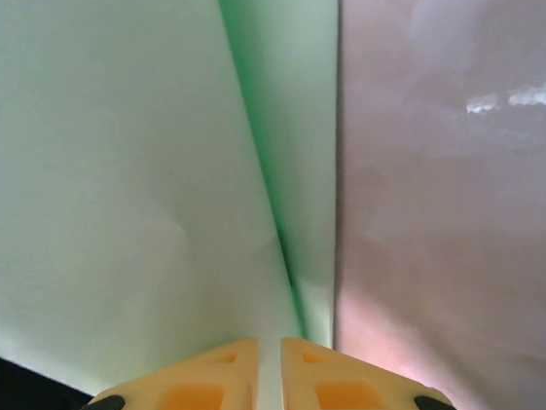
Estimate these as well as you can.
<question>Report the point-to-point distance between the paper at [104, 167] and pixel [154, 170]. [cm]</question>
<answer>1 cm</answer>
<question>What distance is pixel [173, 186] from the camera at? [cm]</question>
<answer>8 cm</answer>
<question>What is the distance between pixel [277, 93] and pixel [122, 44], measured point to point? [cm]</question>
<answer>4 cm</answer>
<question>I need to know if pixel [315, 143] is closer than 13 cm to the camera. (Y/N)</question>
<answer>Y</answer>
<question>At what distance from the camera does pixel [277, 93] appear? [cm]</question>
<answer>9 cm</answer>
